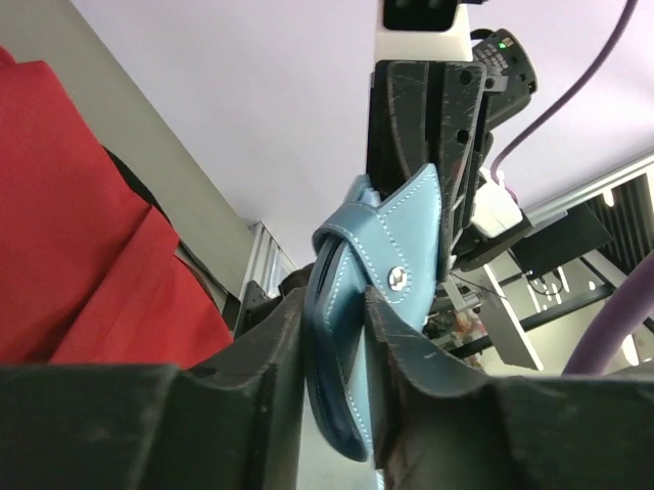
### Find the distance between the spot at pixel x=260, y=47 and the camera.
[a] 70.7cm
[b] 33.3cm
[a]

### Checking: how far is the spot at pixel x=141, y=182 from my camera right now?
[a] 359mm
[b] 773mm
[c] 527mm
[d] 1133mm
[c]

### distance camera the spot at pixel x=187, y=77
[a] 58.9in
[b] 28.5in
[b]

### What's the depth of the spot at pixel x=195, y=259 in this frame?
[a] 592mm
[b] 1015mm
[a]

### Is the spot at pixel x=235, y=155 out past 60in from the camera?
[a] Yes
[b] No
[b]

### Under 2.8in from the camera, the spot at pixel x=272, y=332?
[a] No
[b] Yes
[a]

